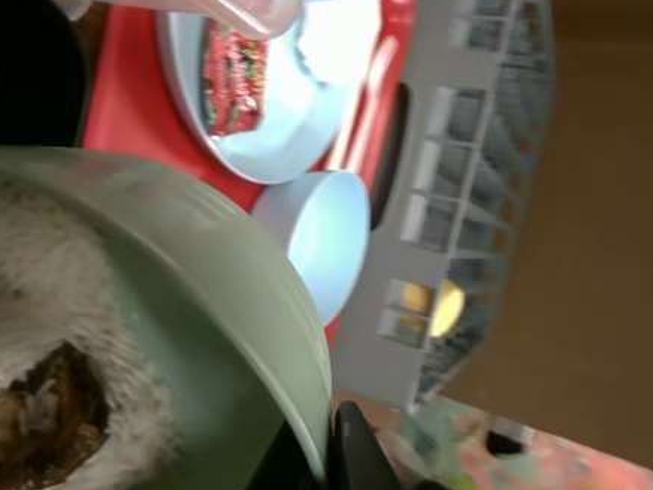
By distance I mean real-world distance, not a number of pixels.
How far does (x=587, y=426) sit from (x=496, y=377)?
19.0 centimetres

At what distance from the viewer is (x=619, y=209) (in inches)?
35.73

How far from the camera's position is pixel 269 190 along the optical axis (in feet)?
1.069

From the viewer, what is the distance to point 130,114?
0.763 feet

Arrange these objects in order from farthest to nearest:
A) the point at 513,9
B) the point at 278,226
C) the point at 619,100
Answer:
the point at 619,100
the point at 513,9
the point at 278,226

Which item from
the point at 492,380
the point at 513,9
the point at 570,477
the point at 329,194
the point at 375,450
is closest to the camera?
the point at 375,450

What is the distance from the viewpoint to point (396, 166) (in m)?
0.472

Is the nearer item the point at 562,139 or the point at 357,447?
the point at 357,447

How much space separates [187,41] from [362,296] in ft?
0.999

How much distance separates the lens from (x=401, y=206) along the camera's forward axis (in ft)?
1.542

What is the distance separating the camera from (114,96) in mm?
222

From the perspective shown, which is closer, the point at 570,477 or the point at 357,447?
the point at 357,447

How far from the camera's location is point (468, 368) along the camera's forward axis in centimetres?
104.1

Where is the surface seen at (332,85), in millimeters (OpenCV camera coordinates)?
(4, -119, 363)

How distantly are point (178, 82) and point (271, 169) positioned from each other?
0.303ft

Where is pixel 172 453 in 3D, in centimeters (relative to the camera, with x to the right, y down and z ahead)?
(-3.9, 5.3, 12.1)

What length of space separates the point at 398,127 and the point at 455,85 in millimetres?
64

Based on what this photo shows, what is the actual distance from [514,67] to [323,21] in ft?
1.545

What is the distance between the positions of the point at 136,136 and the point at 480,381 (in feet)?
3.161

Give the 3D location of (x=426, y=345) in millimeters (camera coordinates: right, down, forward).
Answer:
(95, 96, 460)

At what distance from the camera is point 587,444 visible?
0.938m

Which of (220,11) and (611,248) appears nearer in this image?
(220,11)

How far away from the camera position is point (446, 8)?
45.1 centimetres
